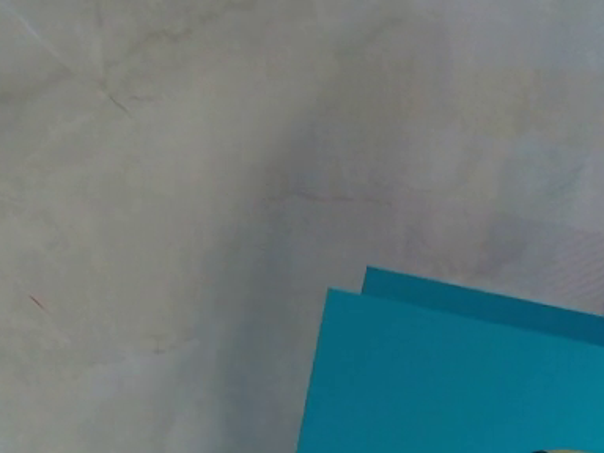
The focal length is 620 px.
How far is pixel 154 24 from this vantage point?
0.137m

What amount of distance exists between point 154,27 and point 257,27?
34mm

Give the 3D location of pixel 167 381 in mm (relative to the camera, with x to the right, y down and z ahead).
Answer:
(-37, 43, 166)

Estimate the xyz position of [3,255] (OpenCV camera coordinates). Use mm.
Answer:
(-60, 6, 119)

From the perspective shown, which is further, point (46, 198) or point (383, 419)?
point (383, 419)

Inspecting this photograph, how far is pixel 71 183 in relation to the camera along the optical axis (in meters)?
0.128

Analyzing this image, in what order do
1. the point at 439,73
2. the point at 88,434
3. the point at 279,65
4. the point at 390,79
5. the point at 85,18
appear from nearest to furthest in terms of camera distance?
the point at 85,18 < the point at 88,434 < the point at 279,65 < the point at 390,79 < the point at 439,73

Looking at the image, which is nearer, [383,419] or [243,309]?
[383,419]

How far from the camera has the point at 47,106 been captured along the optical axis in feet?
0.394

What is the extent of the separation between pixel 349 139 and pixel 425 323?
2.93 inches

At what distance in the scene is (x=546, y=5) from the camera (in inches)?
12.63

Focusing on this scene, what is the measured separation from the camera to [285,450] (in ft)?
0.736

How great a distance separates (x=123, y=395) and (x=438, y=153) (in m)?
0.167

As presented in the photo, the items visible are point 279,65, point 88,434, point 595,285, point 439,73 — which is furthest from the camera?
point 595,285

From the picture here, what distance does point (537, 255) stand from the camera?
415 mm

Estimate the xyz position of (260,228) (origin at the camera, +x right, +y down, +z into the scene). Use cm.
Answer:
(-1.3, 0.1, 18.3)

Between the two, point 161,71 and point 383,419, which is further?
point 383,419

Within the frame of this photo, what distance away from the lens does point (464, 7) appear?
252 millimetres

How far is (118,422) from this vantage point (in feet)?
0.506

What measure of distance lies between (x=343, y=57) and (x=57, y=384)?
12.8 cm

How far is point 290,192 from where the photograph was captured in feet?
0.624

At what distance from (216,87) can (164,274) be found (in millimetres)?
49
